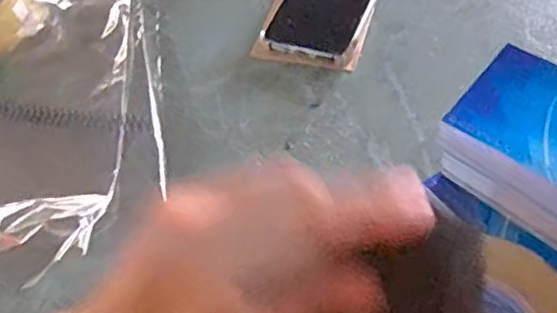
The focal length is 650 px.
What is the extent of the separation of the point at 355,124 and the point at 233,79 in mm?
112

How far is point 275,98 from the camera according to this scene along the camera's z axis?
1.724 feet

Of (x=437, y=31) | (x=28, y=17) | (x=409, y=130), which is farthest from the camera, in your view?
(x=28, y=17)

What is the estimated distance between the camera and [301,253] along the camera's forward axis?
21.2 centimetres

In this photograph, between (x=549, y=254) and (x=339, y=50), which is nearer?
(x=549, y=254)

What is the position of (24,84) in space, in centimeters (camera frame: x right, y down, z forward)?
(-21.7, -6.3, 57.2)

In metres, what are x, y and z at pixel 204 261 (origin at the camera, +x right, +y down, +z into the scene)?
(-0.023, 0.033, 0.212)

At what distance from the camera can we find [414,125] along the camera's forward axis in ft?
1.607

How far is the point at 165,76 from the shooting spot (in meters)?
0.551

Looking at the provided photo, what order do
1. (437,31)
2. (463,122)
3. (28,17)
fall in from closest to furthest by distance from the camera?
(463,122) → (437,31) → (28,17)

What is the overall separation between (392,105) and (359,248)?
30.1 cm

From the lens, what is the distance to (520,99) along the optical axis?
0.395m

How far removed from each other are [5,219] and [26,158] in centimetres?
5.7

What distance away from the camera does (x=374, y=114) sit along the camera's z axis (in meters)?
0.503

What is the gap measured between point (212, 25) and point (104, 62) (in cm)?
9.9

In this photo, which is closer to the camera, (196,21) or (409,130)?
(409,130)

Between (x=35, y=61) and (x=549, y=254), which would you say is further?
(x=35, y=61)

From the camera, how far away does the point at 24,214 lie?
1.592 ft

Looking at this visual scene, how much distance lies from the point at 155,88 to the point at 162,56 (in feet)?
0.114

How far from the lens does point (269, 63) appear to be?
544 mm

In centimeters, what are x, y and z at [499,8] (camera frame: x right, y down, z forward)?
(19.5, -13.1, 55.8)

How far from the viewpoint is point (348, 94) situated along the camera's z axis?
51.5 cm

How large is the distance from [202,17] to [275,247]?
41.3 centimetres
